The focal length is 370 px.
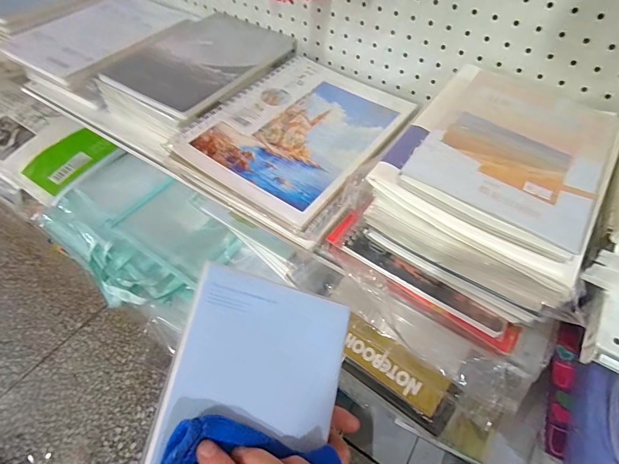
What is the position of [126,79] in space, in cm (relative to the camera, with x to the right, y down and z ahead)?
(-26.2, -21.8, 53.3)

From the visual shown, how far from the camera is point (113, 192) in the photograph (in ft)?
2.325

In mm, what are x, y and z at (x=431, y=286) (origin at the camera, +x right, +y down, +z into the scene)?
(124, 56, 377)

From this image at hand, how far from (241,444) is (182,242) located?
1.522 feet

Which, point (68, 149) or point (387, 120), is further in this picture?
point (68, 149)

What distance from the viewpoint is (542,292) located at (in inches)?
12.86

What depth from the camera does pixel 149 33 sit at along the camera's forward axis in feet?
2.026

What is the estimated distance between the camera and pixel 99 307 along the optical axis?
3.920ft

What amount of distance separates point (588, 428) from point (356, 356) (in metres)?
0.281

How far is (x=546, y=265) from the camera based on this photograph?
0.979 feet

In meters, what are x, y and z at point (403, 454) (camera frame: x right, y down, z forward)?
(0.208, 0.493, 0.826)

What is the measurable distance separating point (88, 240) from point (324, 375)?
1.797ft

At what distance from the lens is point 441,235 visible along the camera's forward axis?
1.118 ft

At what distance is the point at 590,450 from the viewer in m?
0.424

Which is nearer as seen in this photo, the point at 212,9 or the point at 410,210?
the point at 410,210

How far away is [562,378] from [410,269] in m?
0.302

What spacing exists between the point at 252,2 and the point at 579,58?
0.483m

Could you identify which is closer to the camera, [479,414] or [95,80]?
[479,414]

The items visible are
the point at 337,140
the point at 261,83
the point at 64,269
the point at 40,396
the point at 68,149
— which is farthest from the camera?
the point at 64,269

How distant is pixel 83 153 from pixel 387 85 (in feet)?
2.058

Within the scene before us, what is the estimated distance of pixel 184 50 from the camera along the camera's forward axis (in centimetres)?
58.3

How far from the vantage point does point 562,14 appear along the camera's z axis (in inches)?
15.73

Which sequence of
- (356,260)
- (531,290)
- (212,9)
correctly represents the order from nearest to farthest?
(531,290), (356,260), (212,9)
